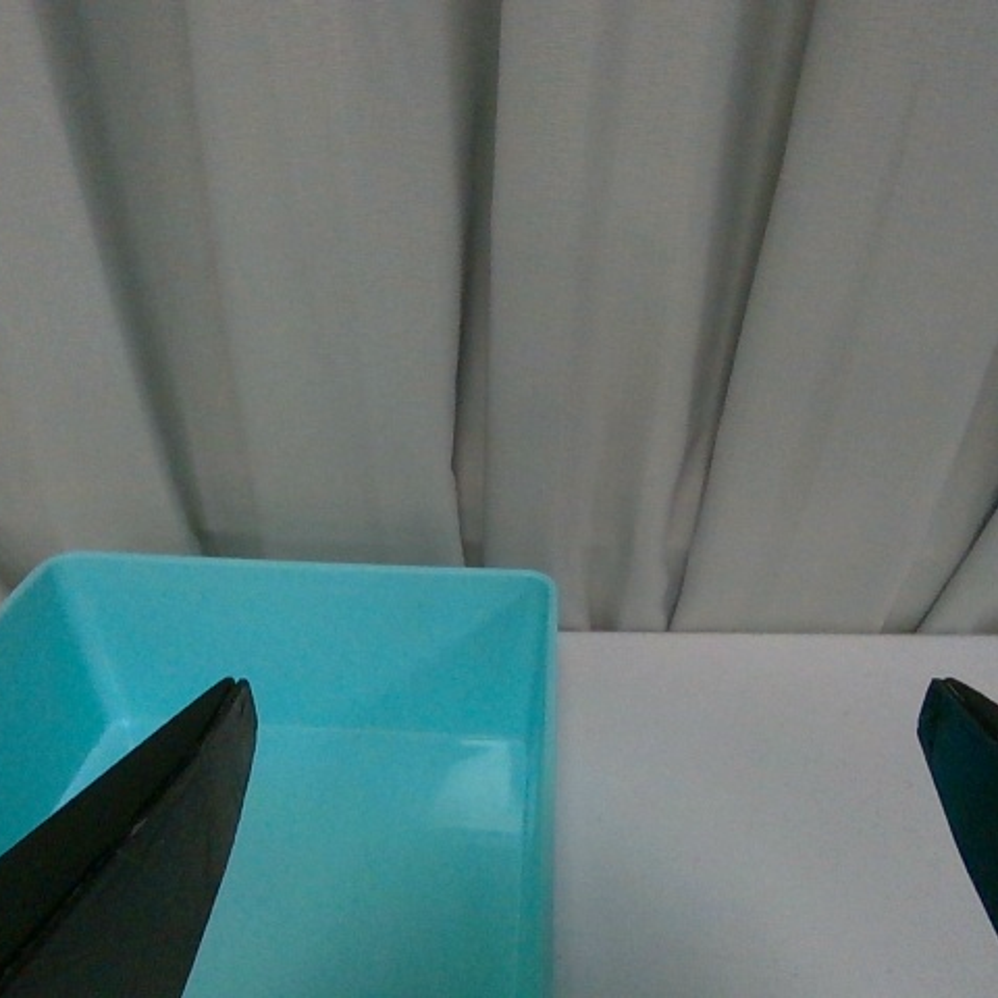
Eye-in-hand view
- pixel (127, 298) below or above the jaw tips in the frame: above
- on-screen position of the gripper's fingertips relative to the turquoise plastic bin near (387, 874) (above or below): above
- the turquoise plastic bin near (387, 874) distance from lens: 36.6 centimeters
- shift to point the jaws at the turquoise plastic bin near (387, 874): 5.8 centimeters to the left, 25.3 centimeters down
